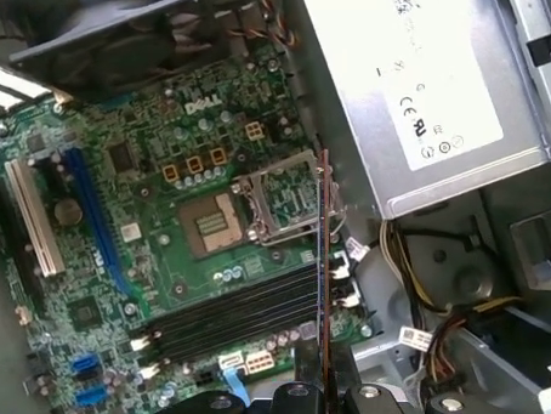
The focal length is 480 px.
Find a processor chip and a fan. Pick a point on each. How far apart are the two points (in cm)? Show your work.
Processor chip: pixel (209, 219), depth ~ 34.8 cm
Fan: pixel (112, 27), depth ~ 20.7 cm
Offset across the image ~ 8.8 cm
Depth offset = 34.8 - 20.7 = 14.1 cm
Distance = sqrt(offset across the image**2 + depth offset**2) = sqrt(8.8**2 + 14.1**2) = 16.6 cm
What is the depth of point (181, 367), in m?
0.349
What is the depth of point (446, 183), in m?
0.206
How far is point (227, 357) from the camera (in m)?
0.346
